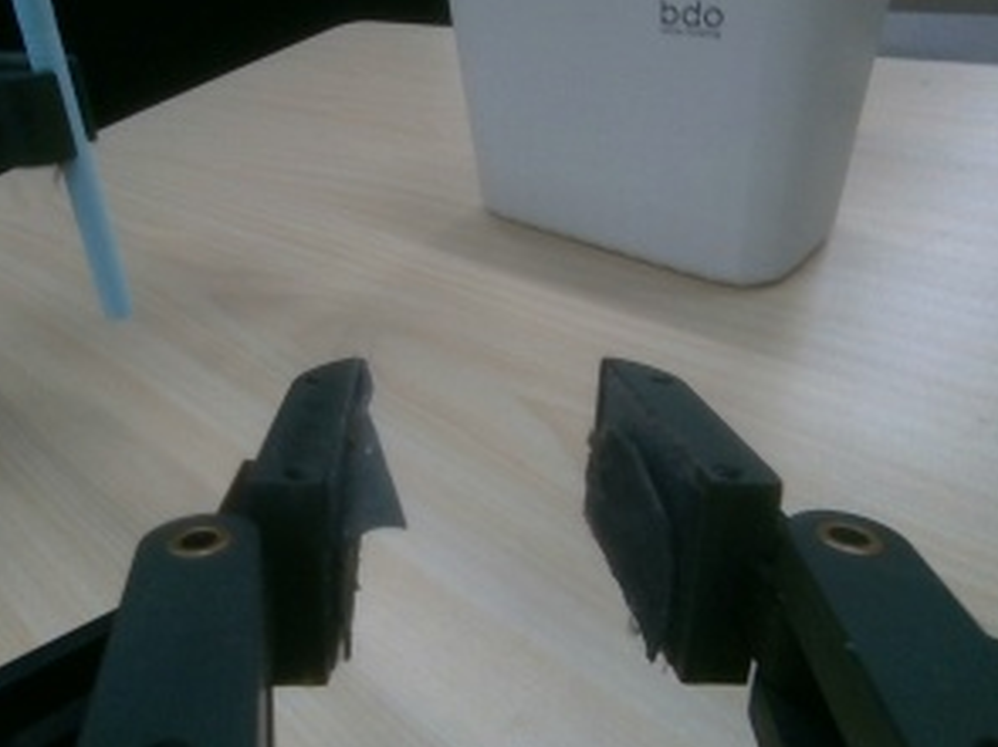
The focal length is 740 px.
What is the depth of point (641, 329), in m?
0.264
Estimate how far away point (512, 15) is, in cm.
26.4
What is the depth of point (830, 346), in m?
0.239
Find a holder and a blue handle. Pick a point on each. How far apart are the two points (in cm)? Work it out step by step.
Holder: pixel (671, 103), depth: about 24.1 cm
Blue handle: pixel (72, 167), depth: about 19.7 cm
Gap in the image plane: about 18.0 cm
Depth gap = 24.1 - 19.7 = 4.4 cm
Straight-line distance = sqrt(gap in the image plane^2 + depth gap^2) = sqrt(18.0^2 + 4.4^2) = 18.5 cm
